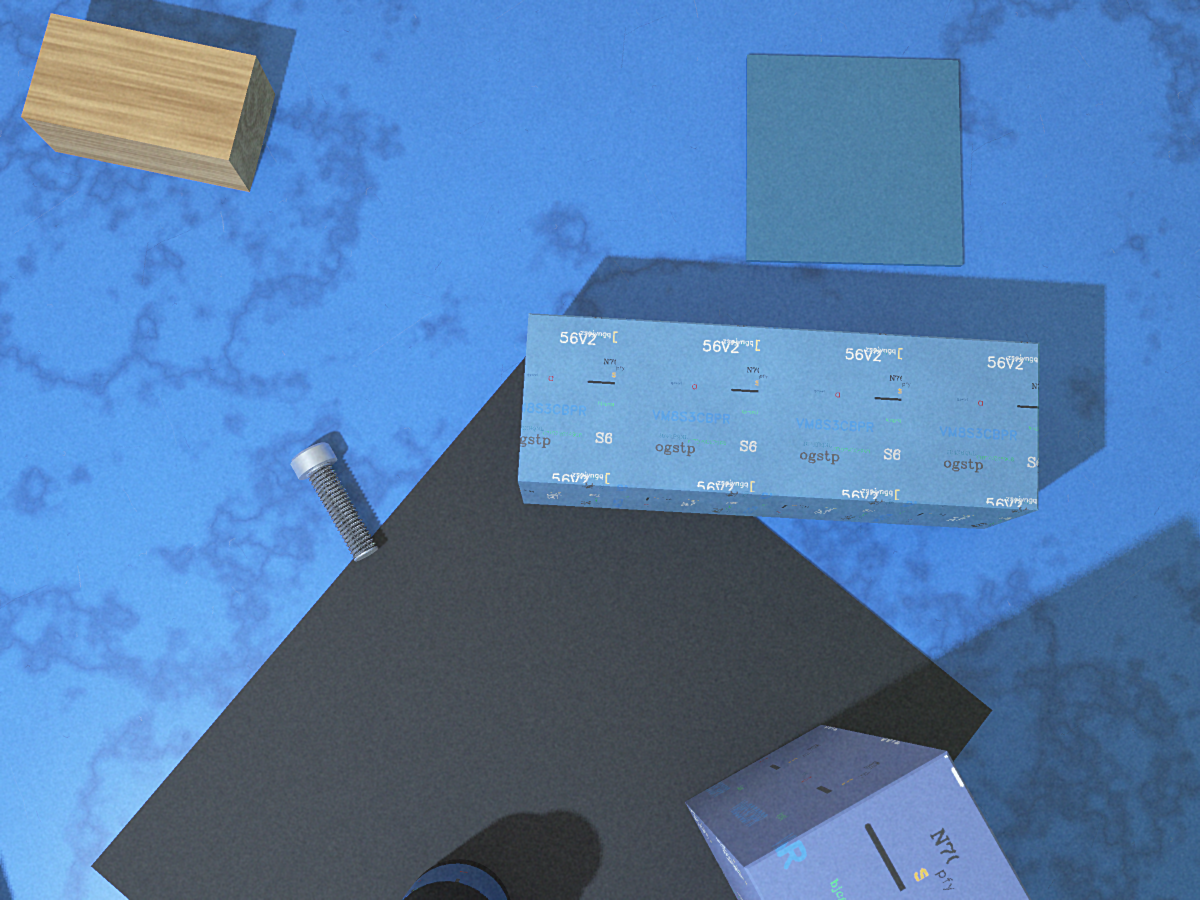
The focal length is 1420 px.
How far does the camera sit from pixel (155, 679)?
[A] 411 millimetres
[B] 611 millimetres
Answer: B
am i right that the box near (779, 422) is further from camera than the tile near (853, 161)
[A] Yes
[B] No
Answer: B
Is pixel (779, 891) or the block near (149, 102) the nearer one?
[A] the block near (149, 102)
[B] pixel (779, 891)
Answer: B
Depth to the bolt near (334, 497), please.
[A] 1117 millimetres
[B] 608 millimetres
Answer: B
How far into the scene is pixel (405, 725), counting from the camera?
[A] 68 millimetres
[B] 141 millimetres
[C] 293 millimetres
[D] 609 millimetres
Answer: D
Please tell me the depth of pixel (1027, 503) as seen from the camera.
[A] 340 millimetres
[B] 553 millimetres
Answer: B
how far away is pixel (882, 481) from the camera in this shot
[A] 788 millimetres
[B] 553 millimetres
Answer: B
